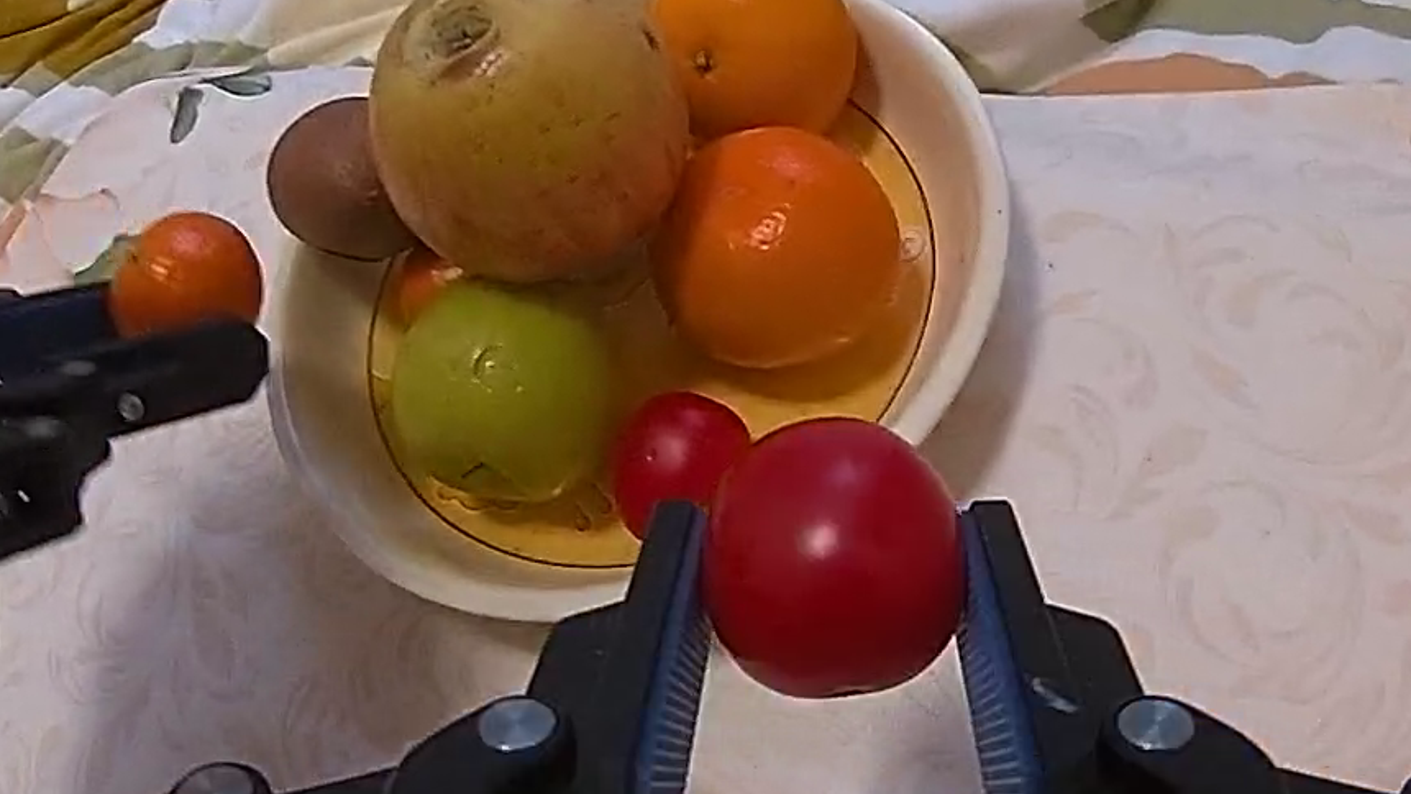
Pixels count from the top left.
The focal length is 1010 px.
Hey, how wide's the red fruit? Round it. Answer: 3 centimeters
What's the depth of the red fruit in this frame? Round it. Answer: 10 centimeters
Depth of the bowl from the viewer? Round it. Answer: 25 centimeters
